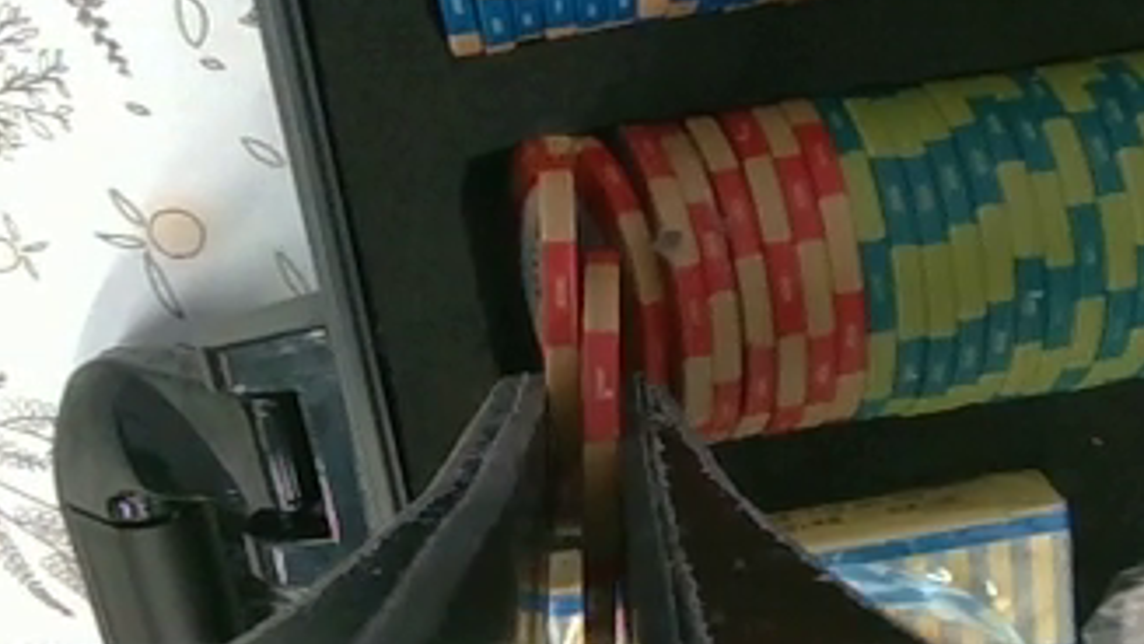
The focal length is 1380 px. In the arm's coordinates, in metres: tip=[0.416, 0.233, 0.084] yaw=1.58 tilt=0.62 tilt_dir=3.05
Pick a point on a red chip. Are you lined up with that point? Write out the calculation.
Red chip: at (599, 334)
Going straight down, the gripper lands at: (579, 411)
Gap right in the picture ≈ 0.001 m
Gap up in the picture ≈ 0.013 m
Picture right, in the arm's axes = (cos(yaw), sin(yaw)) = (cos(1.58), sin(1.58)) = (-0.009, 1.000)
Picture up, in the arm's axes = (-sin(yaw), cos(yaw)) = (-1.000, -0.009)
Move = gap right * picture right + gap up * picture up = 0.001 * (-0.009, 1.000) + 0.013 * (-1.000, -0.009) = (-0.013, 0.001) m
Goal = tip + move = (0.416, 0.233) + (-0.013, 0.001) = (0.403, 0.234) m
Distance to move = sqrt((-0.013)^2 + 0.001^2) = 0.013 m
Lined up (within 0.02 m)? 0.013 < 0.02, so yes
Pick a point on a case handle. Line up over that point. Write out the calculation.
Case handle: at (169, 491)
Going straight down, the gripper lands at: (579, 411)
Gap right in the picture ≈ -0.056 m
Gap up in the picture ≈ -0.028 m
Picture right, in the arm's axes = (cos(yaw), sin(yaw)) = (cos(1.58), sin(1.58)) = (-0.009, 1.000)
Picture up, in the arm's axes = (-sin(yaw), cos(yaw)) = (-1.000, -0.009)
Move = gap right * picture right + gap up * picture up = -0.056 * (-0.009, 1.000) + (-0.028) * (-1.000, -0.009) = (0.029, -0.056) m
Goal = tip + move = (0.416, 0.233) + (0.029, -0.056) = (0.445, 0.177) m
Distance to move = sqrt(0.029^2 + (-0.056)^2) = 0.063 m
Lined up to begin with (within 0.02 m)? 0.063 >= 0.02, so no
